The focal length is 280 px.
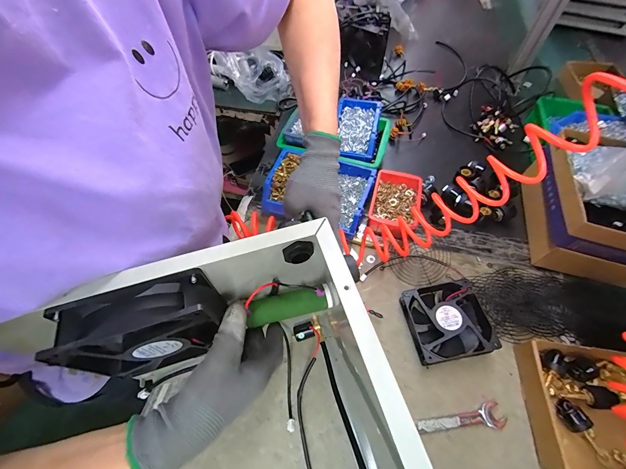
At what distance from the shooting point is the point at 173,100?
22.8cm

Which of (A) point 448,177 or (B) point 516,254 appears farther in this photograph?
(A) point 448,177

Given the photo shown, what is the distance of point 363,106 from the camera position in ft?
2.263

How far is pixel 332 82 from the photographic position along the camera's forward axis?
1.076 feet

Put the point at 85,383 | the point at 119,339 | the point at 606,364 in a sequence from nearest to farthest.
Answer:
the point at 119,339 → the point at 85,383 → the point at 606,364

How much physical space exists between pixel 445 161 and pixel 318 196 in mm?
523

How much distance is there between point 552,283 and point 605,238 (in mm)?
120

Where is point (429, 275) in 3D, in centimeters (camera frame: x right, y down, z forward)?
(22.3, 7.9, 54.3)

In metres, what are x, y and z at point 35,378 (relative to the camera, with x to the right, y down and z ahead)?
(-0.316, 0.165, 0.323)

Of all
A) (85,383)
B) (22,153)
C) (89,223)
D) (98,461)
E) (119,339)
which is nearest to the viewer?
(22,153)

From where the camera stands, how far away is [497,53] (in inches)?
42.21

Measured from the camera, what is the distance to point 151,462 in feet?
0.667

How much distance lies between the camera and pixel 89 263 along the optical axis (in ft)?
0.632

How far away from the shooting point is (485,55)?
1.099m

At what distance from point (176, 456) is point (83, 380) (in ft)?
0.715

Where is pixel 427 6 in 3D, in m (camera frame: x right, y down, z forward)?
(0.527, -1.050, 1.302)

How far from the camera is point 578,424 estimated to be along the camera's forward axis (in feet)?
1.318

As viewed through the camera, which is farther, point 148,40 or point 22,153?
point 148,40

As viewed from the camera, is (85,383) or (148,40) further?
(85,383)

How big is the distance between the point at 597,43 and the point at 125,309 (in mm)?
1650

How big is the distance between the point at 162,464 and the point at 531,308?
0.584m

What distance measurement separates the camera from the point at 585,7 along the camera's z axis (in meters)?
1.069

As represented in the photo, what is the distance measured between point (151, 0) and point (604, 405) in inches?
28.01
